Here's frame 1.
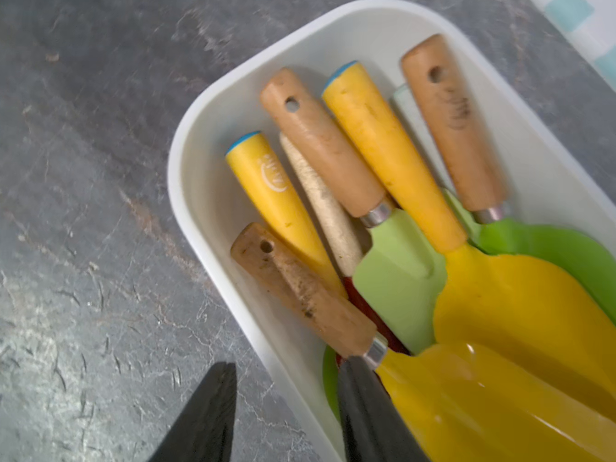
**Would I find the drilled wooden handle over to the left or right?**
right

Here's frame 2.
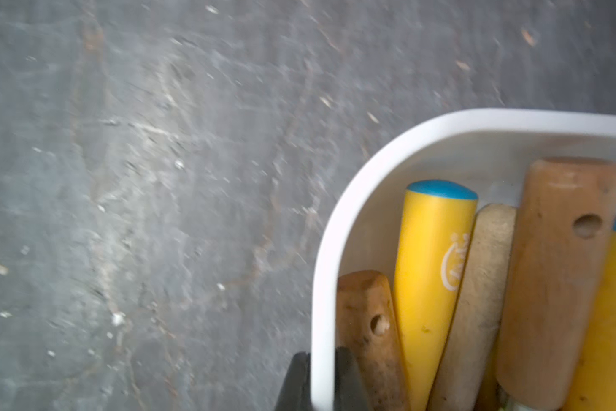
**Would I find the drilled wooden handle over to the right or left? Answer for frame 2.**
right

